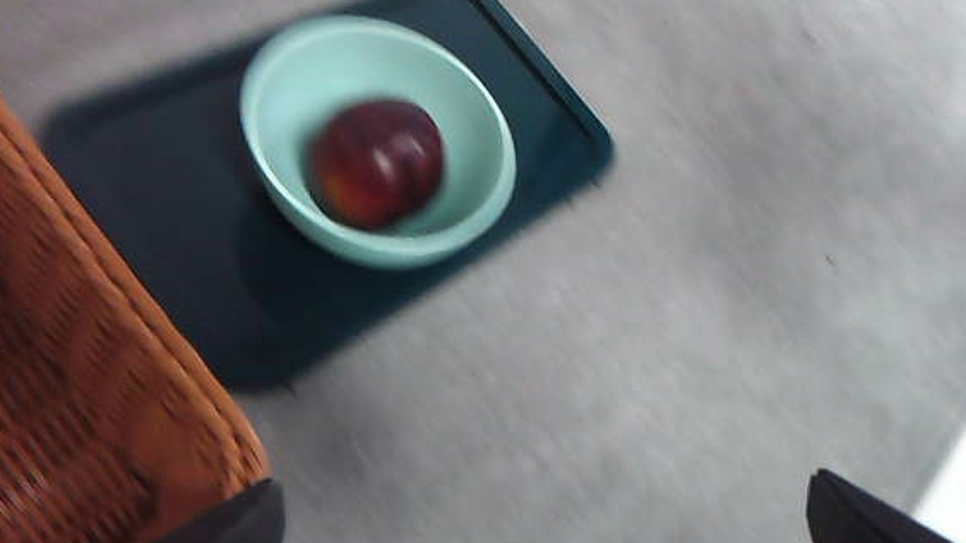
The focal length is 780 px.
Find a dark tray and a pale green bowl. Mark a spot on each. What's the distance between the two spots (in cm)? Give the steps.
Dark tray: pixel (153, 155), depth ≈ 37.2 cm
Pale green bowl: pixel (327, 64), depth ≈ 38.1 cm
Difference across the image ≈ 9.3 cm
Depth difference = 38.1 − 37.2 = 0.9 cm
Straight-line distance = √(difference across the image² + depth difference²) = √(9.3² + 0.9²) = 9.3 cm
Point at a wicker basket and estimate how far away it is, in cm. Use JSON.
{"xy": [115, 435], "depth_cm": 30.9}
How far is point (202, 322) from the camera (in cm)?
34.8
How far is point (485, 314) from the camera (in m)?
0.406
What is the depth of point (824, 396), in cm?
46.3
